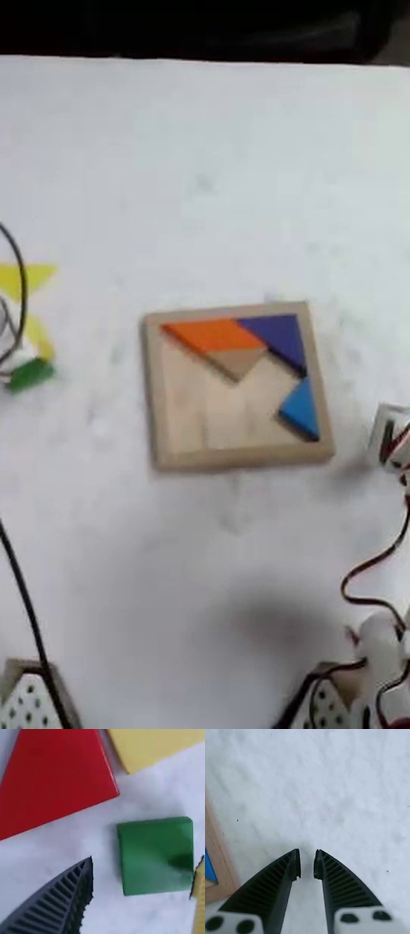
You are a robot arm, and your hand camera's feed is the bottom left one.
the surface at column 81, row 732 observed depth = 0.11 m
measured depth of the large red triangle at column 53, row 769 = 0.11 m
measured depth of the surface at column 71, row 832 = 0.13 m
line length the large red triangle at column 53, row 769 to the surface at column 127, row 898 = 0.08 m
